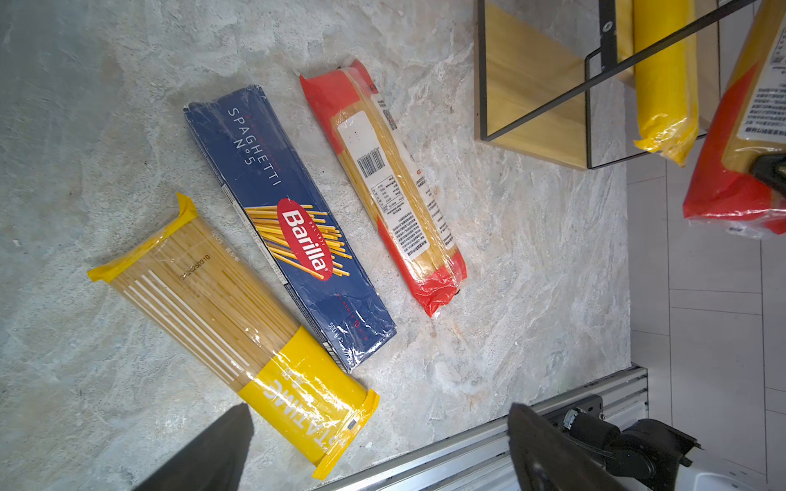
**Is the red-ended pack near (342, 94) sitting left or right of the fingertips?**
left

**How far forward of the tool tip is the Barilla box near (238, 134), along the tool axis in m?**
0.202

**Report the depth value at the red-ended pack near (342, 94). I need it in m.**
0.298

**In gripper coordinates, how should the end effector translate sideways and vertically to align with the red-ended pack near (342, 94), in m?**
left: 0.044 and up: 0.100

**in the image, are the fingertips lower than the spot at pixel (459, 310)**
yes

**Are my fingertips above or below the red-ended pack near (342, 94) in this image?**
below

